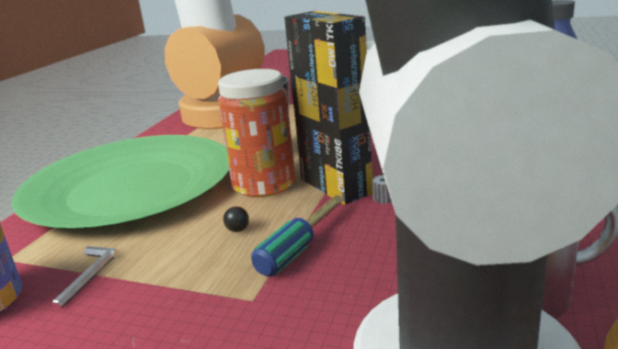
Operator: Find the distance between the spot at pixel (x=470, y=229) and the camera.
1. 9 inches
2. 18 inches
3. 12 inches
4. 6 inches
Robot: 1
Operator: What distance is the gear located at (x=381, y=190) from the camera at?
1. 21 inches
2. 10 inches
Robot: 1
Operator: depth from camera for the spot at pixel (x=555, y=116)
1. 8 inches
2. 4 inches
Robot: 1
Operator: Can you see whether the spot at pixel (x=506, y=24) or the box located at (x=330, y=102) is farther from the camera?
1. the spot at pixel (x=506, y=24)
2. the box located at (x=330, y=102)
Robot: 2
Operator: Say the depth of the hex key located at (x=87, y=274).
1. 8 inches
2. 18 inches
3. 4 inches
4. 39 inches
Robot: 2
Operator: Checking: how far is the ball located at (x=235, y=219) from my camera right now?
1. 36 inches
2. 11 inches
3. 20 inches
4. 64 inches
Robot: 3
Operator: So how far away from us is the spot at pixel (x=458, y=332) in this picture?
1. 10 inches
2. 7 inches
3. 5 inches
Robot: 1
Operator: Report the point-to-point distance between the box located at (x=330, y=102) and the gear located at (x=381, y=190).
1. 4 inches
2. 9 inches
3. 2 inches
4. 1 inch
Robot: 1
